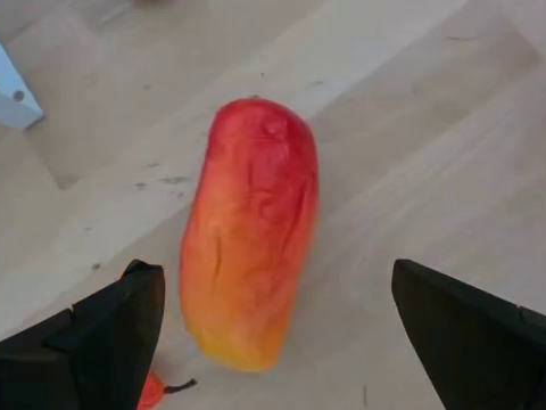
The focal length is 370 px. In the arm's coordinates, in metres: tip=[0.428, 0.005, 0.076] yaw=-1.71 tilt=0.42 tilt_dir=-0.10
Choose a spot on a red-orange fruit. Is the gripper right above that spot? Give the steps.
Red-orange fruit: at (249, 231)
Going straight down, the gripper lands at: (272, 264)
Gap right in the picture ~ -0.009 m
Gap up in the picture ~ 0.012 m
Picture right, in the arm's axes = (cos(yaw), sin(yaw)) = (cos(-1.71), sin(-1.71)) = (-0.139, -0.990)
Picture up, in the arm's axes = (-sin(yaw), cos(yaw)) = (0.990, -0.139)
Move = gap right * picture right + gap up * picture up = -0.009 * (-0.139, -0.990) + 0.012 * (0.990, -0.139) = (0.013, 0.007) m
New position = tip + move = (0.428, 0.005) + (0.013, 0.007) = (0.441, 0.012) m
Distance to move = sqrt(0.013**2 + 0.007**2) = 0.015 m
Lined up (within 0.02 m)? 0.015 < 0.02, so yes
